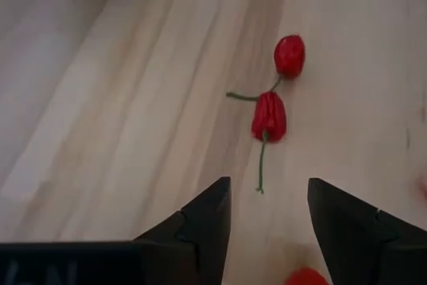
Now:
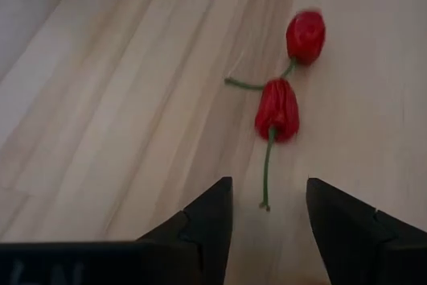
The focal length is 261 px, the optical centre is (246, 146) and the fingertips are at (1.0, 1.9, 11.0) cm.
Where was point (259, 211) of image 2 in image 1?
[255, 193]
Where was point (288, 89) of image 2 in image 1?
[277, 100]
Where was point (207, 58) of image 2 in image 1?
[211, 74]
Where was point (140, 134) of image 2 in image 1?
[161, 139]
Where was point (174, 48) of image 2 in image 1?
[184, 67]
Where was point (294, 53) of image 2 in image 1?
[281, 70]
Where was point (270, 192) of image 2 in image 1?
[264, 180]
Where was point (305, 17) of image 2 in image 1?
[288, 40]
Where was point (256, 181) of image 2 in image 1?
[253, 172]
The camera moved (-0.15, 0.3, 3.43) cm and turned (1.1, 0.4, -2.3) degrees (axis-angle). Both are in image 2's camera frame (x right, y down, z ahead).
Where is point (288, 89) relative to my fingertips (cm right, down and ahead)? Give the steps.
In image 1: (277, 100)
Lens distortion: small
With the camera's turn undone = (277, 100) rotated by (-1.1, -0.4, 2.3) degrees = (277, 106)
Disparity in y = 106 − 89 = 17 px
Pixels from centre = 106 − 146 = -40 px
Depth = (focal length × move down − pixels from centre × move ahead) / disparity = (261 × 0.3 − (-40) × 3.43) / 17 = (78.3 − (-137.2)) / 17 = 215.5 / 17 = 12.7 cm
Right of the camera = (x − centre x) × depth / focal length = (288 − 246) × 12.7 / 261 = 2.0 cm
Down from the camera = (y − centre y) × depth / focal length = (89 − 146) × 12.7 / 261 = -2.8 cm
Offset = (right, down, depth) − fingertips = (2.0, -2.8, 12.7) − (1.0, 1.9, 11.0) = (1.0, -4.7, 1.7) cm
Would closing now pinch that exact spot? no
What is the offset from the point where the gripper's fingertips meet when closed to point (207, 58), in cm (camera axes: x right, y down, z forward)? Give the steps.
In image 1: (211, 74)
Lens distortion: small
With the camera's turn undone = (211, 74) rotated by (-1.1, -0.4, 2.3) degrees = (212, 78)
Disparity in y = 78 − 58 = 20 px
Pixels from centre = 78 − 146 = -68 px
Depth = (focal length × move down − pixels from centre × move ahead) / disparity = (261 × 0.3 − (-68) × 3.43) / 20 = (78.3 − (-233.24)) / 20 = 311.54 / 20 = 15.6 cm
Right of the camera = (x − centre x) × depth / focal length = (207 − 246) × 15.6 / 261 = -2.3 cm
Down from the camera = (y − centre y) × depth / focal length = (58 − 146) × 15.6 / 261 = -5.3 cm
Offset = (right, down, depth) − fingertips = (-2.3, -5.3, 15.6) − (1.0, 1.9, 11.0) = (-3.3, -7.2, 4.6) cm
Would closing now pinch that exact spot? no
